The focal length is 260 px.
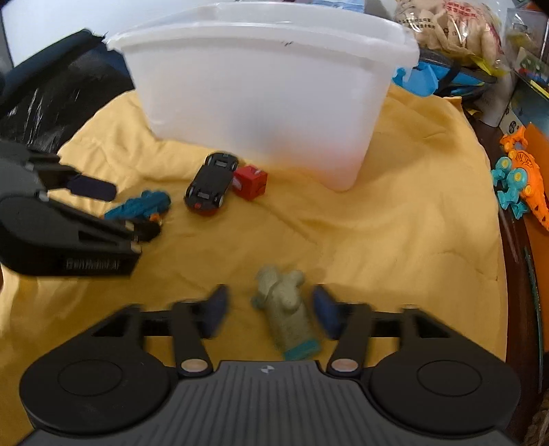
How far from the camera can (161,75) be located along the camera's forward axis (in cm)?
18.7

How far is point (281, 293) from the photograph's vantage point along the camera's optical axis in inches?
5.77

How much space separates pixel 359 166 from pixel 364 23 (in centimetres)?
18.2

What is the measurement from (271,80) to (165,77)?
0.106 metres

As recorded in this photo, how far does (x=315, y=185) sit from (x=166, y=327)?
0.574ft

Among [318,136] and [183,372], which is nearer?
[183,372]

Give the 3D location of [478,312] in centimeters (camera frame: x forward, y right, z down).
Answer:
(14.2, 15.8, 6.2)

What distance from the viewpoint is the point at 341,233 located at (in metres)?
0.190

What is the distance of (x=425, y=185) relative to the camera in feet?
0.720

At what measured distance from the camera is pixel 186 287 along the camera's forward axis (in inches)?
6.61

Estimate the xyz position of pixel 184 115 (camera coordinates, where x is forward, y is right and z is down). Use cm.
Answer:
(22.2, -8.6, -11.3)

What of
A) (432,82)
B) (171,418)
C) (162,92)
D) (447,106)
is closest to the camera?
(171,418)

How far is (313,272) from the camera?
17.3cm

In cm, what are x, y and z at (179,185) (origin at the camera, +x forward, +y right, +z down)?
(22.3, -8.5, -4.2)

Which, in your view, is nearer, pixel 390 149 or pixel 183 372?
pixel 183 372

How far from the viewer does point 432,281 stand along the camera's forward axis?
159mm

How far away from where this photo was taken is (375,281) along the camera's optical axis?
0.546ft

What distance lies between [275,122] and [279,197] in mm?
62

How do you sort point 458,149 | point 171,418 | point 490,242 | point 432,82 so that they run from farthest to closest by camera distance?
1. point 458,149
2. point 490,242
3. point 432,82
4. point 171,418

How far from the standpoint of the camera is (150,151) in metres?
0.251

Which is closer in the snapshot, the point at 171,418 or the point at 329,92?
the point at 171,418

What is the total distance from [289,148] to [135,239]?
139 mm

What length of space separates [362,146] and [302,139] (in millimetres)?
48
